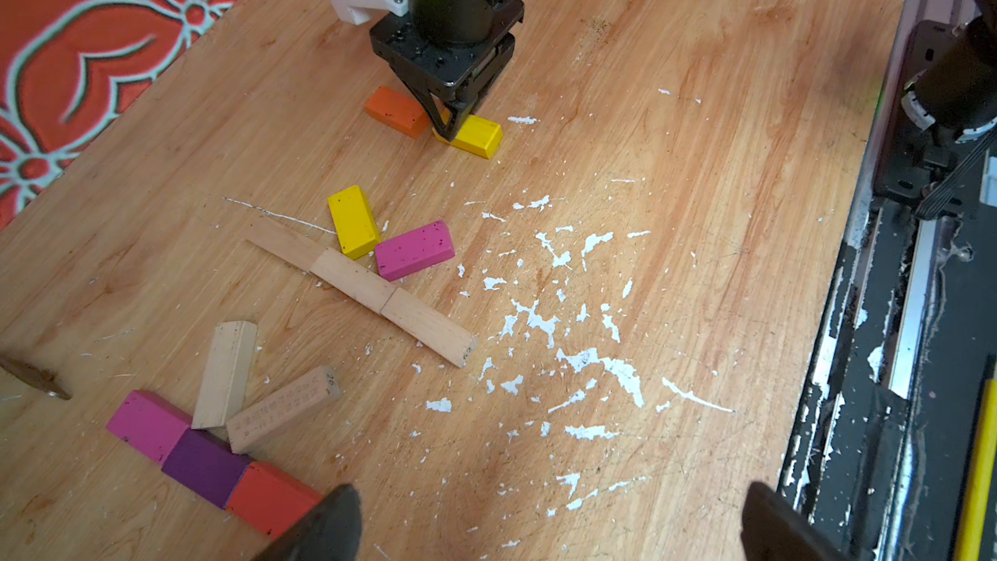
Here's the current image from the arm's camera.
Is the red block at x=270, y=497 at a distance of less than 20 cm from the tips of the gripper fingers?
Answer:
no
In the direction the gripper is pointing, how far off is the printed plain plank at x=282, y=409 (centimetres)? Round it.
Answer:
about 15 cm
distance from fingertips to the purple block at x=202, y=467 (centimetres)? Round it.
Answer:
about 30 cm
My fingers vs the printed plain plank at x=282, y=409: how far apart, left to right (centimetres)? Round it.
Answer:
19 cm to the left
